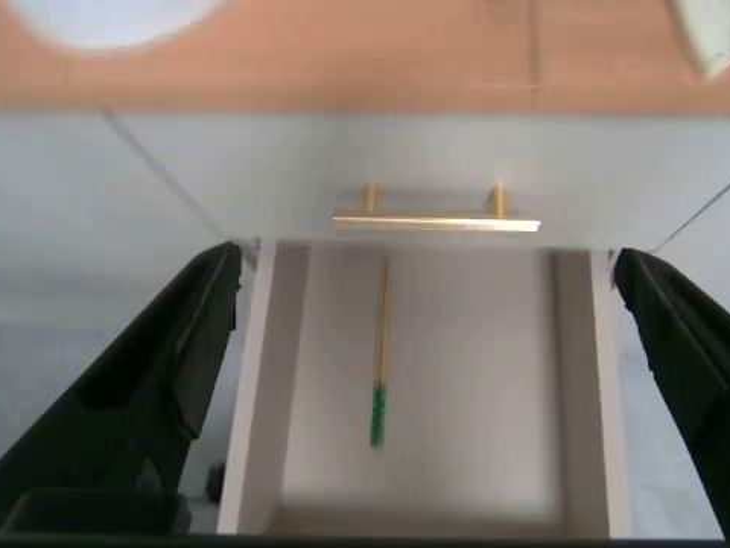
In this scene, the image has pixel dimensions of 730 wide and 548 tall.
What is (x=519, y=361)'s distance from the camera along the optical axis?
609 mm

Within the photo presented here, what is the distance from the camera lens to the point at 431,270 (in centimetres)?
64.7

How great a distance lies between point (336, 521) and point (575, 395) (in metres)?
0.306

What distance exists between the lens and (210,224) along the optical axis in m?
0.412

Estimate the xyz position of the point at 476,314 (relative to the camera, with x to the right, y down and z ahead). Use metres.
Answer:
(0.145, 0.052, 0.629)

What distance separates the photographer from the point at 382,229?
1.349ft

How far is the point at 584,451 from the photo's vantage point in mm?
504

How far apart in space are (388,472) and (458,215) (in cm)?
35.6

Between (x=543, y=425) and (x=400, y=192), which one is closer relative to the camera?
(x=400, y=192)

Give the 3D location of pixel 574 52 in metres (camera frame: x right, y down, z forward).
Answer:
(0.115, -0.121, 0.263)

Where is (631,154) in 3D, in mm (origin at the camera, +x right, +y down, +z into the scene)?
(161, -72, 288)

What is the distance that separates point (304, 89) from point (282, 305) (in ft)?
1.010

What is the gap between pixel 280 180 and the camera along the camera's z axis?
33.9 cm

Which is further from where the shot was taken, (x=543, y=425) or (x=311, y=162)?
(x=543, y=425)

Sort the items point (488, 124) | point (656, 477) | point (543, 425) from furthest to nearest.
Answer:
point (656, 477) > point (543, 425) > point (488, 124)

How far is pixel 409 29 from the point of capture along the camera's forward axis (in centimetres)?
27.8

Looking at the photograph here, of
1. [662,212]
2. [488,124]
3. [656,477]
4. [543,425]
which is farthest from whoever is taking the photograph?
[656,477]

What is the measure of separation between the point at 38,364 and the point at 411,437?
0.868 m

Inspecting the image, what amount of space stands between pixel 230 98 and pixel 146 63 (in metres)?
0.053

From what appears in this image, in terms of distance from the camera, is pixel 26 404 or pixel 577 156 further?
pixel 26 404

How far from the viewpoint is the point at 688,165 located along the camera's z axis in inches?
11.72

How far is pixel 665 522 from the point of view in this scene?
0.835 meters

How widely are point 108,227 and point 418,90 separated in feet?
0.983
